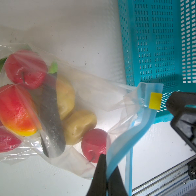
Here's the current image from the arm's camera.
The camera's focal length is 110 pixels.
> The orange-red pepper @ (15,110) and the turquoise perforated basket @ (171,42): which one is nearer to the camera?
the orange-red pepper
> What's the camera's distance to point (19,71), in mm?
roughly 185 mm
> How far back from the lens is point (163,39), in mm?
roughly 313 mm
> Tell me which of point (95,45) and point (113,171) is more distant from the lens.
point (95,45)
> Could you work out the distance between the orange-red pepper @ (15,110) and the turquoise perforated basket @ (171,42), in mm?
roughly 422 mm
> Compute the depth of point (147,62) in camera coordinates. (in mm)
roughly 309 mm
